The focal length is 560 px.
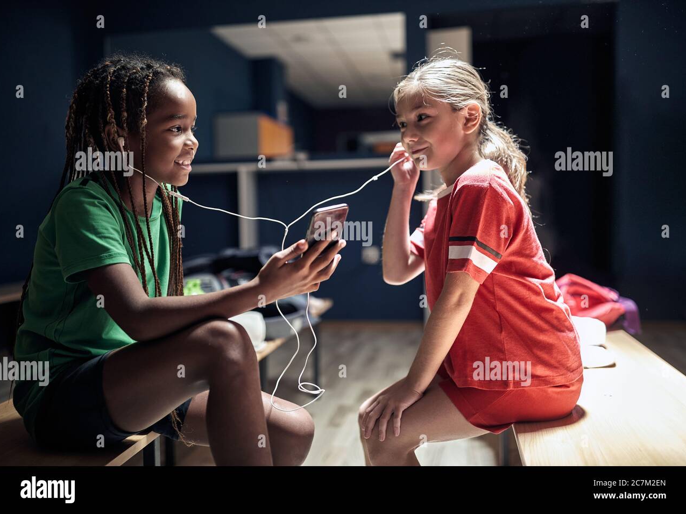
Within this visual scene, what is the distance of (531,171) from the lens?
1.01 meters

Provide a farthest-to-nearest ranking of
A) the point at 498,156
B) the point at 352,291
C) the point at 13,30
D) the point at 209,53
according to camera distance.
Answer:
the point at 209,53, the point at 352,291, the point at 13,30, the point at 498,156

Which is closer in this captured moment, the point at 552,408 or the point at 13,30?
the point at 552,408

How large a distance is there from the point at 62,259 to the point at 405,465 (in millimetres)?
603

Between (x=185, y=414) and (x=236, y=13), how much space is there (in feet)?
6.32

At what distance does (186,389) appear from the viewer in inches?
30.8

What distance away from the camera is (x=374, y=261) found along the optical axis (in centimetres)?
241

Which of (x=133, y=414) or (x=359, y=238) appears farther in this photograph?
(x=359, y=238)

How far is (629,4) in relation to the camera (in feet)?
3.14

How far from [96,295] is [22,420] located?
326 millimetres

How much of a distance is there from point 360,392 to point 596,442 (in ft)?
3.44

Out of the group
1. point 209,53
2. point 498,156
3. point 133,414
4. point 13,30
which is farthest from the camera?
point 209,53

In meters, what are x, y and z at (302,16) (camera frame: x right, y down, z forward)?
(-0.19, -1.14, 2.67)

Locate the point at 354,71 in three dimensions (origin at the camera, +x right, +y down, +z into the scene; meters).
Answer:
(0.15, -2.38, 7.25)

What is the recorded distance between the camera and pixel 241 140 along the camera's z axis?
17.7ft

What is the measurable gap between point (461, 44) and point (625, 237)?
47cm

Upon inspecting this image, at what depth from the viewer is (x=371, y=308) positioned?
8.79 feet

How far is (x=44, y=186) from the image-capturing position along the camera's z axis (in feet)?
3.12

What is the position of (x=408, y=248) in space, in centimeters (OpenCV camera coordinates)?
(12, -2, 105)

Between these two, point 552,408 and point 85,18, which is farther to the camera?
point 85,18

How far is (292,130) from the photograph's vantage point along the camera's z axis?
316 inches

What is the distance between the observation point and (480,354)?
887 millimetres

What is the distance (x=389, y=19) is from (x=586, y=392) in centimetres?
455
